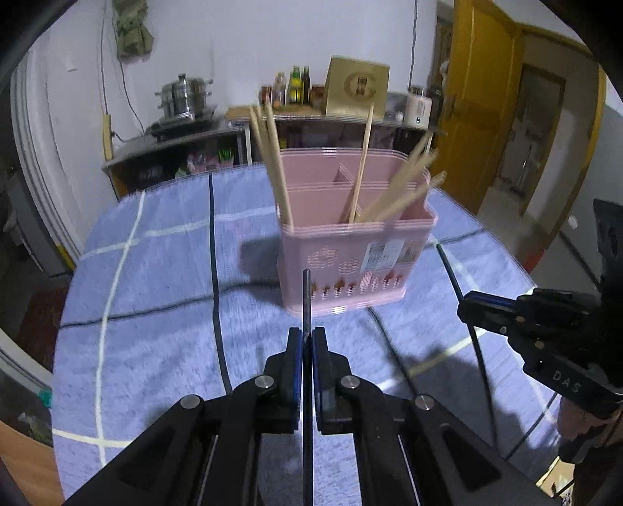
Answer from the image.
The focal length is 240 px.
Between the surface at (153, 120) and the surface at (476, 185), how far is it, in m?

Roughly 2.426 m in a straight line.

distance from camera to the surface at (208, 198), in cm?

The camera is 41.1 cm from the surface at (208, 198).

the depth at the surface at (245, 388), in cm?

Depth: 7.1 cm.

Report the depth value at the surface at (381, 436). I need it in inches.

Roughly 1.9 in.

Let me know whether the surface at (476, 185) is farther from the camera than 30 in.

Yes

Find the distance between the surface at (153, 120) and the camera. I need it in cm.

That's 109.8 cm.

